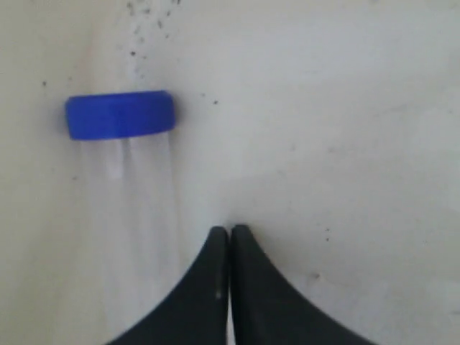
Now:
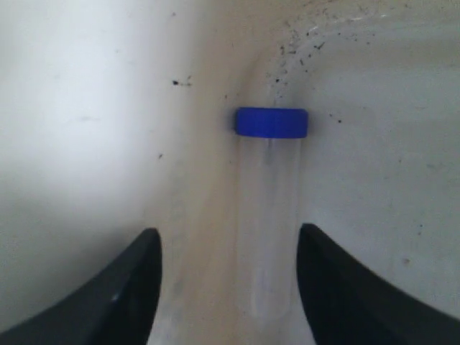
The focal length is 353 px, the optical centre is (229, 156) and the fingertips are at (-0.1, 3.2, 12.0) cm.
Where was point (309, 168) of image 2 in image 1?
[186, 169]
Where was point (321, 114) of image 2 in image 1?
[191, 95]
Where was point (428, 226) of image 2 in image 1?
[336, 229]
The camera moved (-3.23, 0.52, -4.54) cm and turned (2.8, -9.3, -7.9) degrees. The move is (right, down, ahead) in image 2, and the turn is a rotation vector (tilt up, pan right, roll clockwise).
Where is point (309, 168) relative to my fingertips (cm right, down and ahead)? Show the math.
Match in image 1: (186, 169)
Lens distortion: small
Without the rotation = (186, 169) rotated by (-2.8, 9.3, 7.9) degrees = (241, 184)
Parallax in x = 241 - 309 = -68 px
Pixels from centre = 241 - 229 = 12 px
Depth = (focal length · move right - pixels from centre · move ahead) / parallax = (353 · (-3.23) - 12 · (-4.54)) / (-68) = (-1140.19 - (-54.48)) / (-68) = -1085.71 / (-68) = 16.0 cm
Right of the camera = (x - centre x) · depth / focal length = (309 - 229) · 16.0 / 353 = 3.6 cm
Down from the camera = (y - centre y) · depth / focal length = (168 - 156) · 16.0 / 353 = 0.5 cm
Offset = (right, down, depth) - fingertips = (3.6, 0.5, 16.0) - (-0.1, 3.2, 12.0) = (3.7, -2.7, 4.0) cm
Would the fingertips close on that exact spot? no
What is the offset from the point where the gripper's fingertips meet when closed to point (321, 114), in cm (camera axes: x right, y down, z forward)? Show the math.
Match in image 1: (191, 95)
Lens distortion: small
Without the rotation = (191, 95) rotated by (-2.8, 9.3, 7.9) degrees = (256, 112)
Parallax in x = 256 - 321 = -65 px
Pixels from centre = 256 - 229 = 27 px
Depth = (focal length · move right - pixels from centre · move ahead) / parallax = (353 · (-3.23) - 27 · (-4.54)) / (-65) = (-1140.19 - (-122.58)) / (-65) = -1017.61 / (-65) = 15.7 cm
Right of the camera = (x - centre x) · depth / focal length = (321 - 229) · 15.7 / 353 = 4.1 cm
Down from the camera = (y - centre y) · depth / focal length = (114 - 156) · 15.7 / 353 = -1.9 cm
Offset = (right, down, depth) - fingertips = (4.1, -1.9, 15.7) - (-0.1, 3.2, 12.0) = (4.2, -5.1, 3.7) cm
Would the fingertips close on that exact spot? no
